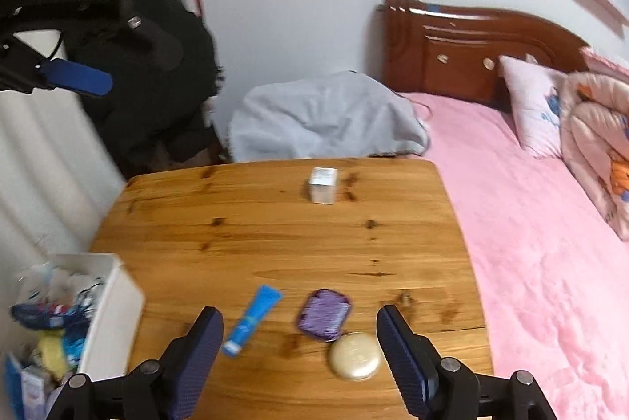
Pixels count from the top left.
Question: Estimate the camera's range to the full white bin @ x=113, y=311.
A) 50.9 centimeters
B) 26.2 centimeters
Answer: B) 26.2 centimeters

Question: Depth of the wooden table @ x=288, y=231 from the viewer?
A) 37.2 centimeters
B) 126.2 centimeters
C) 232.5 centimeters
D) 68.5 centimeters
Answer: A) 37.2 centimeters

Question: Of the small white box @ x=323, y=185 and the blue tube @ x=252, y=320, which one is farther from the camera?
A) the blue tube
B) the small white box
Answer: B) the small white box

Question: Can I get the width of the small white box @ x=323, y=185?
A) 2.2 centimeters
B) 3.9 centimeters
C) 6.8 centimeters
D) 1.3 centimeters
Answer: B) 3.9 centimeters

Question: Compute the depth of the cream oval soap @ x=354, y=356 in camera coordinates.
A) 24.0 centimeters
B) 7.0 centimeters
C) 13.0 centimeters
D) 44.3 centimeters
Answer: A) 24.0 centimeters

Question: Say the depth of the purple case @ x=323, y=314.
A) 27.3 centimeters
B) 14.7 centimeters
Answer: A) 27.3 centimeters

